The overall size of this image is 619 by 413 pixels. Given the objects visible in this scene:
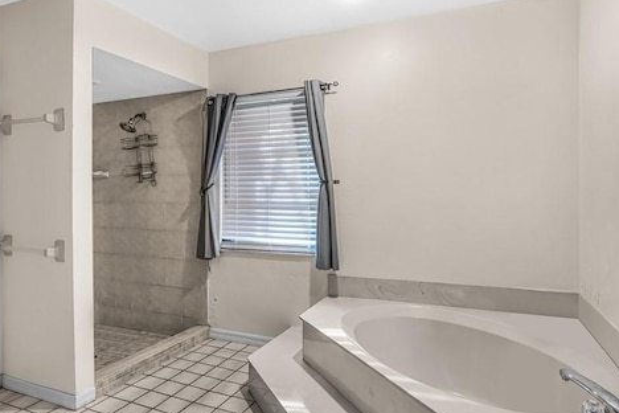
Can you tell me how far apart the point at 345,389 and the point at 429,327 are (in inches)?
27.9

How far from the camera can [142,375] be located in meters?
2.70

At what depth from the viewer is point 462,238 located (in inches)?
107

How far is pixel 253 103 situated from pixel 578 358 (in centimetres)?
250

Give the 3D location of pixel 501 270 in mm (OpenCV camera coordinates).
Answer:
(1135, 377, 2639)

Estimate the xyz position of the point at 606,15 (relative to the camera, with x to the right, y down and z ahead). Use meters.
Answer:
(1.34, -0.87, 2.02)

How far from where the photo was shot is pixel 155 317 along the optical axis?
11.9ft

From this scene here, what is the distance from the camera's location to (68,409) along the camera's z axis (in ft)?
7.47

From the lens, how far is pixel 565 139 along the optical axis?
2.51 m

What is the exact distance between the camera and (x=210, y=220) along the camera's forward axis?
10.7ft

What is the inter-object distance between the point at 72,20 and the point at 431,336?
2.66 metres

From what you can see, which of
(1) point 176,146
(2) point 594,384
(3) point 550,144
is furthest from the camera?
(1) point 176,146

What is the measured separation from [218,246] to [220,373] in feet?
3.11

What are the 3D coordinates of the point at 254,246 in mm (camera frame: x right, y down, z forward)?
(-425, 306, 3281)

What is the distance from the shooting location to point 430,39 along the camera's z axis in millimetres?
2748

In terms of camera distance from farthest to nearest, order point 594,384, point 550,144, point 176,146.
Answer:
point 176,146 > point 550,144 > point 594,384

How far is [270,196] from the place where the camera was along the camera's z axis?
3.23 m

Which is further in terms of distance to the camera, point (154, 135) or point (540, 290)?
point (154, 135)

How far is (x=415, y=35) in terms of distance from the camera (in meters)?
2.78

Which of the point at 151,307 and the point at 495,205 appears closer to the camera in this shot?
the point at 495,205

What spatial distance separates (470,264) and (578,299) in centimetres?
58

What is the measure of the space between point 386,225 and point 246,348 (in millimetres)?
1383

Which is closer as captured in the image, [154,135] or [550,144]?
[550,144]
